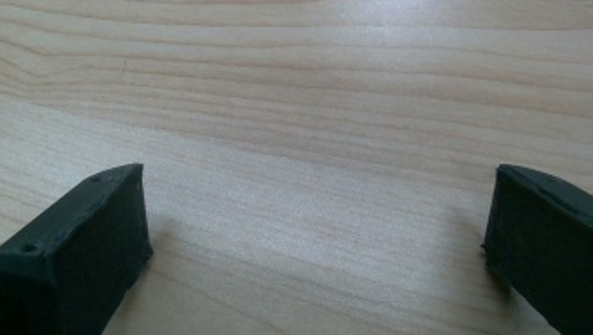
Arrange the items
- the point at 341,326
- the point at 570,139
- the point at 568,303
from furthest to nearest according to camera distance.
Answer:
the point at 570,139, the point at 341,326, the point at 568,303

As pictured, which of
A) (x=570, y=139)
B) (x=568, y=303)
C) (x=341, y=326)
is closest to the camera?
(x=568, y=303)

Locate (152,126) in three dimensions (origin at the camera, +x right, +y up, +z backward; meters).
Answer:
(-0.043, 0.012, -0.115)

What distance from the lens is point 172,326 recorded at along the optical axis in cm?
9.1

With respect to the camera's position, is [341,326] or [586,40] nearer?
[341,326]

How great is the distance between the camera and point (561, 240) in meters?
0.07

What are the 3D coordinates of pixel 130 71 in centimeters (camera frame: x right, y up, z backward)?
(-5.4, 3.1, -12.4)

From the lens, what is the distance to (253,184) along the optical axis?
0.354 ft

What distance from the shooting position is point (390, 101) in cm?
12.1

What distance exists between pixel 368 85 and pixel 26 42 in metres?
0.12

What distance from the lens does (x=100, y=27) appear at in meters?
0.13

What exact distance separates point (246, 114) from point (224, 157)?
1.6 cm

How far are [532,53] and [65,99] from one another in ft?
0.50

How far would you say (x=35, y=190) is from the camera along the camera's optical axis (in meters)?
0.10

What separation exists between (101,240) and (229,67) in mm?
75

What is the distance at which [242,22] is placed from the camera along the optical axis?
13.5 centimetres

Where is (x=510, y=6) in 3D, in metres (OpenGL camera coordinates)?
(0.077, 0.058, -0.141)

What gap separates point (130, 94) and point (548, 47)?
138 mm

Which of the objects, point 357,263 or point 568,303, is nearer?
point 568,303

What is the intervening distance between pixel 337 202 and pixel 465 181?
0.120 ft

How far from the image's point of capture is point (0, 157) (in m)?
0.11

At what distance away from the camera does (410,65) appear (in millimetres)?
128
